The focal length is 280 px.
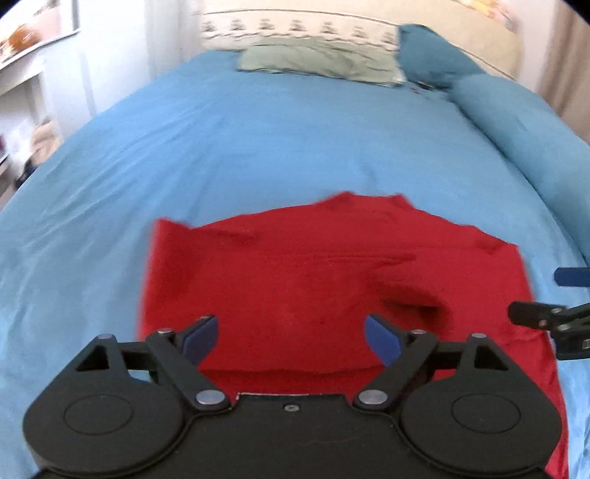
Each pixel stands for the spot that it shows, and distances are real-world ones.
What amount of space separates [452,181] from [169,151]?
50.9 cm

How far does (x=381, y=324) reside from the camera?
11.8 centimetres

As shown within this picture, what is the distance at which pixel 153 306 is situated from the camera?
241mm

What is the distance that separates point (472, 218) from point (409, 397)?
0.39m

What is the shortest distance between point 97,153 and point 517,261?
76.5 centimetres

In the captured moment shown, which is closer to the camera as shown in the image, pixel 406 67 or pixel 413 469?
pixel 413 469

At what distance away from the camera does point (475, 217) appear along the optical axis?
1.146 ft

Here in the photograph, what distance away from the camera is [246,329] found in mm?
236

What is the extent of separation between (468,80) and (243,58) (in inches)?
33.24

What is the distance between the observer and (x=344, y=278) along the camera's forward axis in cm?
27.2

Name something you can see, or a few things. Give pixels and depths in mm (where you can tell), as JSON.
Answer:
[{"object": "red knit garment", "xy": [325, 273], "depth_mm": 276}, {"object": "rolled blue duvet", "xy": [524, 125]}, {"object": "blue sheet", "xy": [258, 147], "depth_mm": 440}, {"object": "green pillow", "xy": [321, 66], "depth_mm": 809}]

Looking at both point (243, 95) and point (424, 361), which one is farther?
point (243, 95)

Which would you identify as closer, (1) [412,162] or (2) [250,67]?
(1) [412,162]

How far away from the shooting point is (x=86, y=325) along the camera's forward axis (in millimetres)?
224

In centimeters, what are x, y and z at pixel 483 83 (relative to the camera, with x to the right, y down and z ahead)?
(63.5, -58.3, 58.9)

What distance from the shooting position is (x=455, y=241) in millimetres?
312

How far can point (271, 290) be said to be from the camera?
26.2 cm

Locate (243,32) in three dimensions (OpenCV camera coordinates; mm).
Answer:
(-239, -1109, 974)
